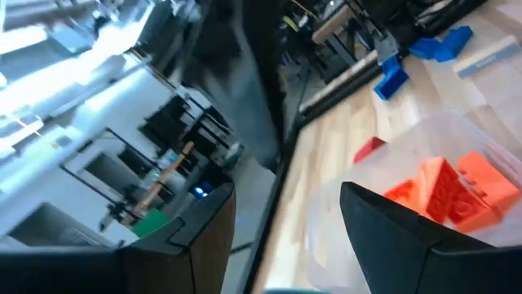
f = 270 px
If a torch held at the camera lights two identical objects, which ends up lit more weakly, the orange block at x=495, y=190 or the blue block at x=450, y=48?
The blue block.
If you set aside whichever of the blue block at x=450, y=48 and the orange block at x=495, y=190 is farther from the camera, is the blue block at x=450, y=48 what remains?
No.
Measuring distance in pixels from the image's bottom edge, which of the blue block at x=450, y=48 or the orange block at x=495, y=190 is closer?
The orange block.
